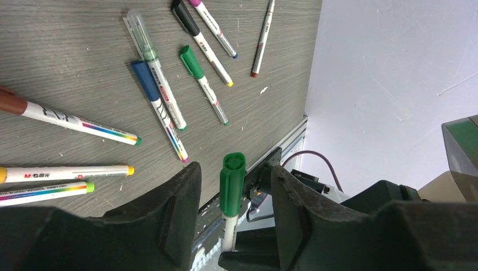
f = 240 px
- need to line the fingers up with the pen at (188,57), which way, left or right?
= left
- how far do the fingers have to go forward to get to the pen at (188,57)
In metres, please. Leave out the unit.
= 0.15
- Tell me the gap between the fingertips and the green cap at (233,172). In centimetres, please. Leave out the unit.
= 3
